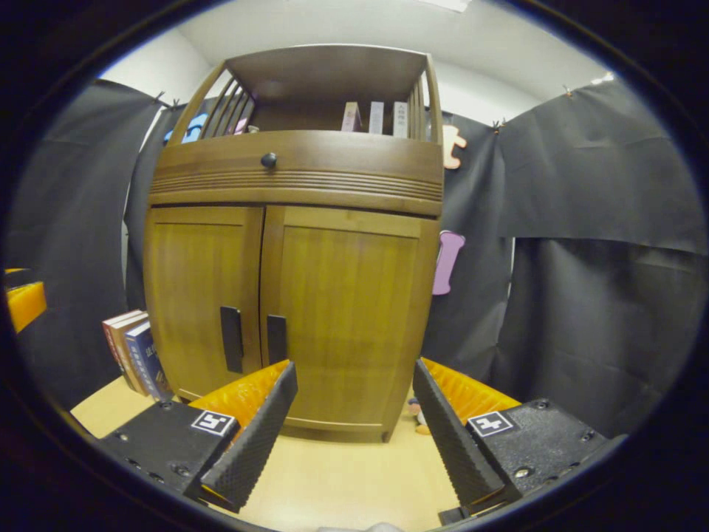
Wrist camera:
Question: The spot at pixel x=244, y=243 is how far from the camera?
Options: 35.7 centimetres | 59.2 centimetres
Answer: 35.7 centimetres

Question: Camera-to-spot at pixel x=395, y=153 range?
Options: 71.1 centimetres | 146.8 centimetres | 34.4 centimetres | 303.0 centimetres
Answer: 34.4 centimetres

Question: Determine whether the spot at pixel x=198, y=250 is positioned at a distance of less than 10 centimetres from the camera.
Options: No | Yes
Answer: No

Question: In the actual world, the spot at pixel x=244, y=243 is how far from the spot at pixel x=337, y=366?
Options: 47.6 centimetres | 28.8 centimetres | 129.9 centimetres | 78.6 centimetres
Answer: 28.8 centimetres

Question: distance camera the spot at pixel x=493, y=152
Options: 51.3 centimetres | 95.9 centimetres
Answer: 95.9 centimetres

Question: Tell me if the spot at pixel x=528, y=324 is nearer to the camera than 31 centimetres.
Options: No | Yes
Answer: No

